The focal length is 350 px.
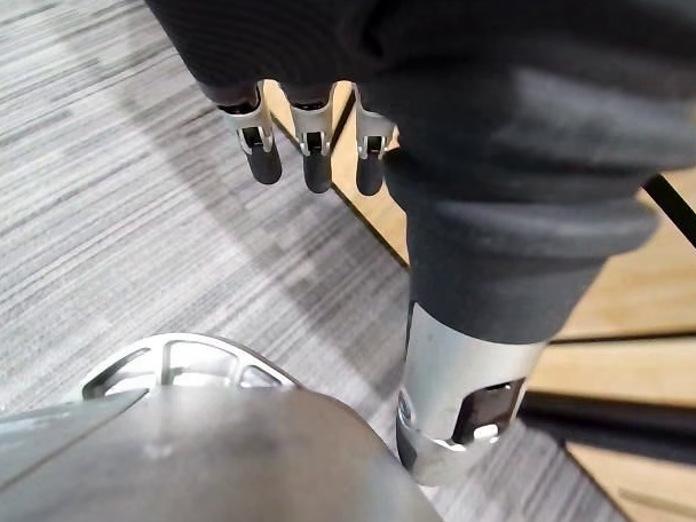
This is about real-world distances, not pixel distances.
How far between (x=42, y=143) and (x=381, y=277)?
0.616 metres

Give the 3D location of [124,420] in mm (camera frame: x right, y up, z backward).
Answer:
(-93, -67, -143)

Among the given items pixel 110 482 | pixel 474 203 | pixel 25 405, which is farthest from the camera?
pixel 25 405

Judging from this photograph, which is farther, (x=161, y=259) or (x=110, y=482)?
(x=161, y=259)

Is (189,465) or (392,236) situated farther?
(392,236)

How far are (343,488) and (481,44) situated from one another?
0.120 m

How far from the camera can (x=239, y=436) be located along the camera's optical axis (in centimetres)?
13.0

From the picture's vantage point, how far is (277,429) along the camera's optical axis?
0.443 ft

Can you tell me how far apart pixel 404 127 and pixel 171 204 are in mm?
628

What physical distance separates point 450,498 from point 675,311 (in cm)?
45.5

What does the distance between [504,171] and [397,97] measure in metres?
0.023

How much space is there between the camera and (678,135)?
0.052 metres

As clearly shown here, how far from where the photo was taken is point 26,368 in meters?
0.476

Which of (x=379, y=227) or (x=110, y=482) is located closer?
(x=110, y=482)

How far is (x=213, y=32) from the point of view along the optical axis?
73 mm

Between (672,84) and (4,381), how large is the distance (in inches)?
26.88

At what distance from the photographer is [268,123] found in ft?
0.489

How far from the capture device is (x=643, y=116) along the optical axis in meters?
0.050

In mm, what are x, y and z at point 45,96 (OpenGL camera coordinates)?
(-523, 283, -616)

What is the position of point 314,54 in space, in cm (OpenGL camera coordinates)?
(-0.7, 4.1, -7.1)

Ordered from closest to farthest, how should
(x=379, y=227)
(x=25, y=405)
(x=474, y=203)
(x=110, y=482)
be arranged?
(x=474, y=203) → (x=110, y=482) → (x=25, y=405) → (x=379, y=227)

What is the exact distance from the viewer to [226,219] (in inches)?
24.44

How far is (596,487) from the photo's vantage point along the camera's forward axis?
627 mm
